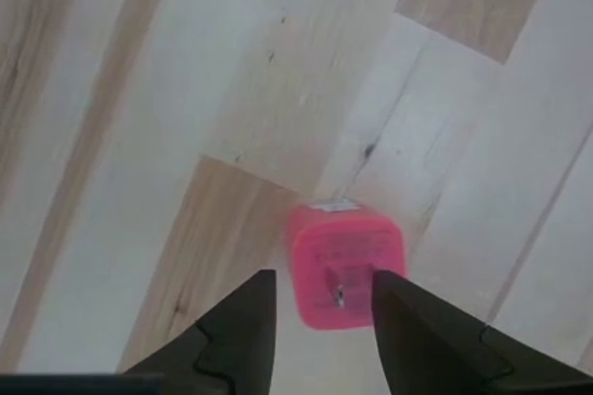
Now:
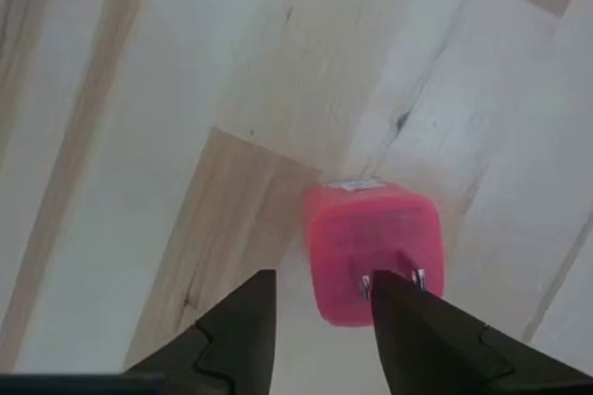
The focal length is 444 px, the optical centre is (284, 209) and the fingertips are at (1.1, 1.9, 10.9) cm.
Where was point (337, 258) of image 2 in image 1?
[316, 270]
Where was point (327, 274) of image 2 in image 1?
[308, 284]
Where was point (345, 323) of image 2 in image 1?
[325, 328]
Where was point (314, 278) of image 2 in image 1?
[295, 287]
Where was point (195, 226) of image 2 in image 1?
[186, 240]
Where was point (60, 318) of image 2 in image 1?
[62, 321]
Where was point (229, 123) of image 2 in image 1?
[218, 151]
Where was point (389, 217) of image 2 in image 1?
[361, 236]
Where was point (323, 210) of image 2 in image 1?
[304, 228]
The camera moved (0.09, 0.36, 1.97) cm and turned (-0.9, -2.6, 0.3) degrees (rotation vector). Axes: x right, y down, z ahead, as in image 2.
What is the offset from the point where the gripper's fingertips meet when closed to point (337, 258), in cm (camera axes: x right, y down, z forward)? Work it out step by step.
Same point in image 1: (316, 270)
Lens distortion: small
Corrected for the turn = (316, 270) rotated by (0.9, 2.6, -0.3) degrees = (337, 263)
Parallax in y = 263 − 258 = 5 px, too small to triangulate
Depth by eye ≈ 11.0 cm
Right of the camera = (x − centre x) × depth ÷ focal length = (337 − 284) × 11.0 ÷ 444 = 1.3 cm
Down from the camera = (y − centre y) × depth ÷ focal length = (258 − 209) × 11.0 ÷ 444 = 1.2 cm
Offset = (right, down, depth) − fingertips = (1.3, 1.2, 11.0) − (1.1, 1.9, 10.9) = (0.2, -0.7, 0.1) cm
Between the fingers? yes
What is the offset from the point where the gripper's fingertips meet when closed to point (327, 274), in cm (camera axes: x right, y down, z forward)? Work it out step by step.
Same point in image 1: (308, 284)
Lens distortion: small
Corrected for the turn = (308, 284) rotated by (0.9, 2.6, -0.3) degrees = (329, 277)
Parallax in y = 277 − 274 = 3 px, too small to triangulate
Depth by eye ≈ 11.1 cm
Right of the camera = (x − centre x) × depth ÷ focal length = (327 − 284) × 11.1 ÷ 444 = 1.1 cm
Down from the camera = (y − centre y) × depth ÷ focal length = (274 − 209) × 11.1 ÷ 444 = 1.6 cm
Offset = (right, down, depth) − fingertips = (1.1, 1.6, 11.1) − (1.1, 1.9, 10.9) = (0.0, -0.3, 0.2) cm
Between the fingers? yes
